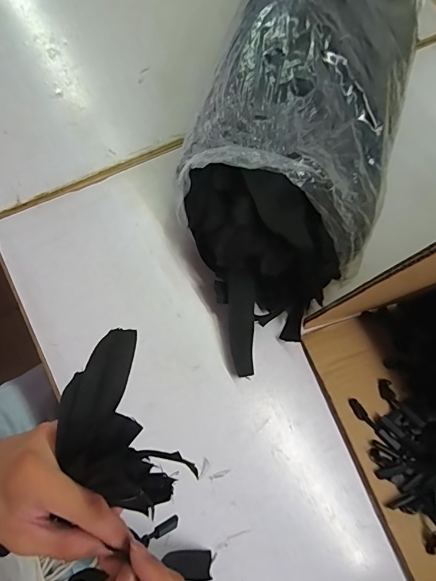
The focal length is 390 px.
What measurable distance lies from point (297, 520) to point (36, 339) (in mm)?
311

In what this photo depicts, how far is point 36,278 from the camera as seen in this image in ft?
1.298

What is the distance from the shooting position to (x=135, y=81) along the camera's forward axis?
51.0cm

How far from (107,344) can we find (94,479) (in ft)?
0.254

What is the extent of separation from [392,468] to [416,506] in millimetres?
37

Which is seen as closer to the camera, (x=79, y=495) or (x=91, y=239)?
(x=79, y=495)

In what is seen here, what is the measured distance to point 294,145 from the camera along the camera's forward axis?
1.049 ft

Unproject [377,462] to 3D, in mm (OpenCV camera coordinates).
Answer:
(146, 168, 408)

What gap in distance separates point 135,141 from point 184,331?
0.248m

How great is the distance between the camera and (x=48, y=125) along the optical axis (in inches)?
18.24

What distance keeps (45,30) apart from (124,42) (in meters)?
0.110

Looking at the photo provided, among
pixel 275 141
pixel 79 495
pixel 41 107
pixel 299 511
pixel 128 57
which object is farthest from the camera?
pixel 128 57

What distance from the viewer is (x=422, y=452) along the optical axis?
1.350ft

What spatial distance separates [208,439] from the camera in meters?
0.386

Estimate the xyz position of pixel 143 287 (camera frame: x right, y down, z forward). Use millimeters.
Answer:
(-89, -3, 420)

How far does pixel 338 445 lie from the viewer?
0.414 metres

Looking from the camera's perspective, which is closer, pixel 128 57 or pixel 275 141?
pixel 275 141

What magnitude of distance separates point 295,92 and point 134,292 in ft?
0.786

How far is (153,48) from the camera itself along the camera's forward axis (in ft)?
1.739

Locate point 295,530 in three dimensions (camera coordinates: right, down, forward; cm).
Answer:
(6.6, 22.7, 38.1)

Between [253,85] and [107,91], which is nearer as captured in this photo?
[253,85]

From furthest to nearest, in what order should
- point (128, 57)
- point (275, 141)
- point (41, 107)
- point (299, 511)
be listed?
point (128, 57) → point (41, 107) → point (299, 511) → point (275, 141)

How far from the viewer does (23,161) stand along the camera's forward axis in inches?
17.33
